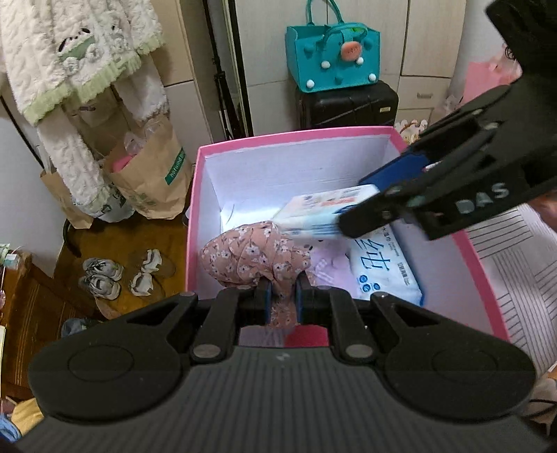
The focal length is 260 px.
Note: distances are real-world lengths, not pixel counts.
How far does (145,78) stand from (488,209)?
1.049 metres

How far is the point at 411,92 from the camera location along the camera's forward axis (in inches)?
40.24

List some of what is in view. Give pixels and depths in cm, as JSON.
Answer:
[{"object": "floral pink cloth", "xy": [256, 254], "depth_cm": 14.2}, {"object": "pink box", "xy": [482, 275], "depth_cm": 14.2}]

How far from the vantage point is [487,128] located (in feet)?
0.315

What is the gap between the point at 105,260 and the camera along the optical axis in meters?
0.969

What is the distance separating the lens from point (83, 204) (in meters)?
0.590

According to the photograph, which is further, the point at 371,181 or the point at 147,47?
the point at 147,47

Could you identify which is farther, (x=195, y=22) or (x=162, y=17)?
(x=195, y=22)

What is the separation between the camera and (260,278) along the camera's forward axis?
0.136m

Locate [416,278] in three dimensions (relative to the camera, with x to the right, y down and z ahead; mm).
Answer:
(141, 66, 238)

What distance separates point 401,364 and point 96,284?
1.206 metres

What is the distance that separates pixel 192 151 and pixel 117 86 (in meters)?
0.527

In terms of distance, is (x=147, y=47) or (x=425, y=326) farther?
(x=147, y=47)

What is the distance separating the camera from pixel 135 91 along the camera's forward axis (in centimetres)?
78.4

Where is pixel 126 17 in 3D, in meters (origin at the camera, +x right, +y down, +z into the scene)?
(-0.485, -0.618, 0.524)

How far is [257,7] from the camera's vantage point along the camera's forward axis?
651 mm

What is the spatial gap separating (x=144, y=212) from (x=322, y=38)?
0.871 metres

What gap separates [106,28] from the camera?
0.459 meters
